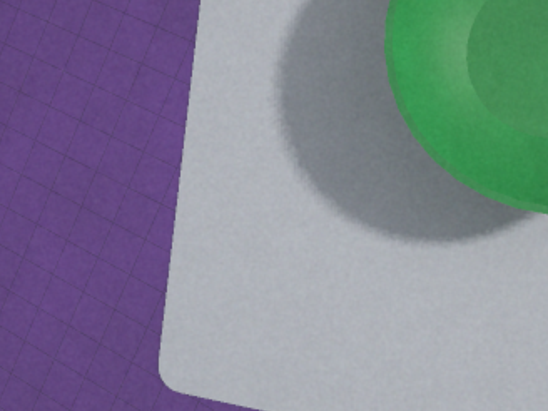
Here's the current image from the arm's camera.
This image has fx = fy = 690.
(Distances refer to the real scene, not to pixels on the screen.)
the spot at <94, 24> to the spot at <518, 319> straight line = 240mm
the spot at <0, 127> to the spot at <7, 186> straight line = 31mm
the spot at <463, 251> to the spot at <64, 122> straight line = 201mm
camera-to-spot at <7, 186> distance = 351mm
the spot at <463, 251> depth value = 300mm
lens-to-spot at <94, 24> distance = 341mm
